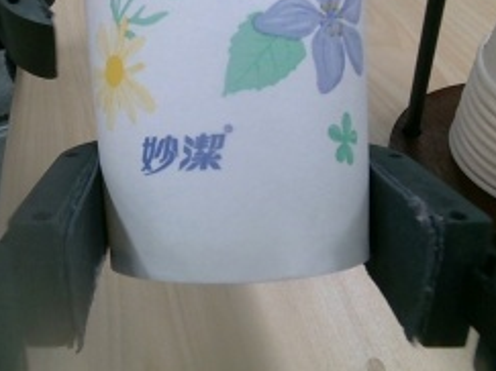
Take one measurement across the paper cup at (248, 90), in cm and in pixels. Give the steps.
True size: about 4.3 cm
Opposite edges: (94, 94), (363, 88)
Size in the image = sqrt((363 - 94)^2 + (94 - 88)^2) = 269 px
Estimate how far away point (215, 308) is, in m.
0.181
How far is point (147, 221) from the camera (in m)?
0.067
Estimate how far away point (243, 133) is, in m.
0.062
